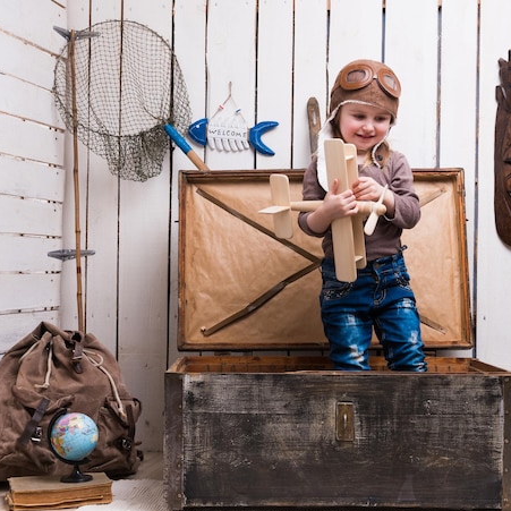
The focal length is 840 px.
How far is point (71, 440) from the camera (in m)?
2.279
